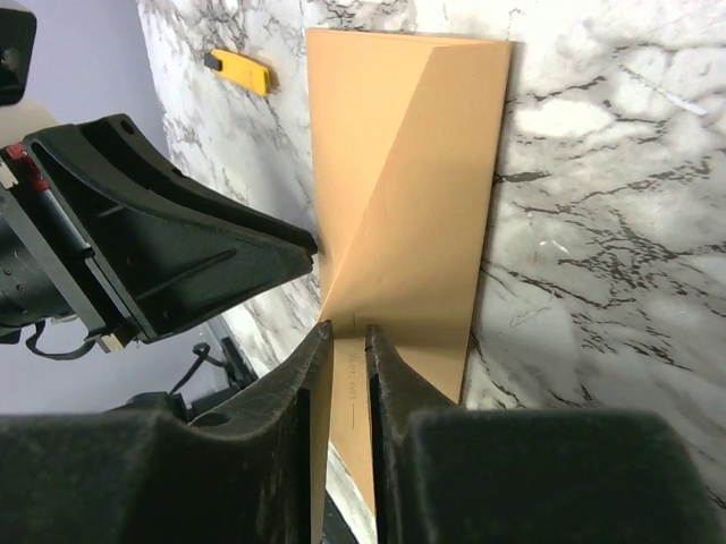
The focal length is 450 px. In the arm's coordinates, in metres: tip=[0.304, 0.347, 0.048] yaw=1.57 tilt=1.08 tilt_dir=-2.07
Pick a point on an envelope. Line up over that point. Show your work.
Envelope: at (391, 192)
Where the gripper would land: (354, 331)
Error right in the picture: about 0.009 m
Error up in the picture: about 0.048 m
Picture right, in the arm's axes = (cos(yaw), sin(yaw)) = (cos(1.57), sin(1.57)) = (0.001, 1.000)
Picture up, in the arm's axes = (-sin(yaw), cos(yaw)) = (-1.000, 0.001)
Move = error right * picture right + error up * picture up = 0.009 * (0.001, 1.000) + 0.048 * (-1.000, 0.001) = (-0.048, 0.009) m
Goal = tip + move = (0.304, 0.347) + (-0.048, 0.009) = (0.256, 0.356) m
Length of the move = sqrt((-0.048)^2 + 0.009^2) = 0.049 m
Lined up already (within 0.02 m)? 0.049 >= 0.02, so no
